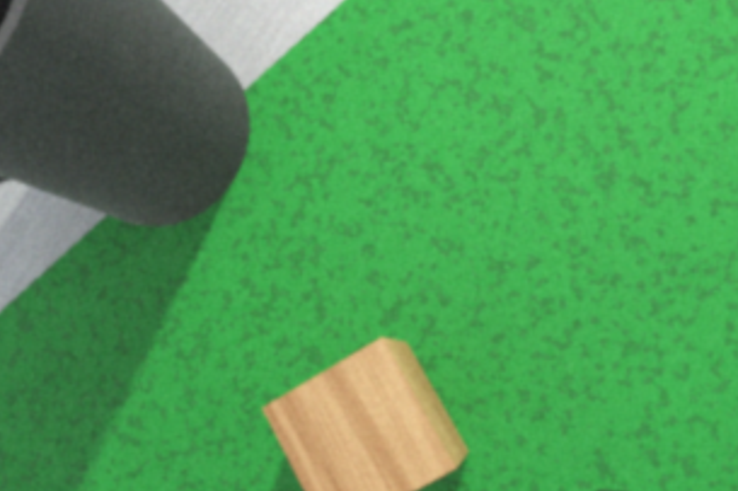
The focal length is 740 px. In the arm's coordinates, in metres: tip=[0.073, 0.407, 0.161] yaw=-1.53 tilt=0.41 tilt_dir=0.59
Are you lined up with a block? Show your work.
Block: at (366, 434)
Where the gripper would land: (408, 428)
Offset right in the picture ≈ -0.011 m
Offset up in the picture ≈ -0.003 m
Picture right, in the arm's axes = (cos(yaw), sin(yaw)) = (cos(-1.53), sin(-1.53)) = (0.041, -0.999)
Picture up, in the arm's axes = (-sin(yaw), cos(yaw)) = (0.999, 0.041)
Move = offset right × picture right + offset up × picture up = -0.011 × (0.041, -0.999) + (-0.003) × (0.999, 0.041) = (-0.003, 0.011) m
Goal = tip + move = (0.073, 0.407) + (-0.003, 0.011) = (0.070, 0.418) m
Distance to move = √((-0.003)² + 0.011²) = 0.011 m
Lined up (within 0.02 m)? 0.011 < 0.02, so yes
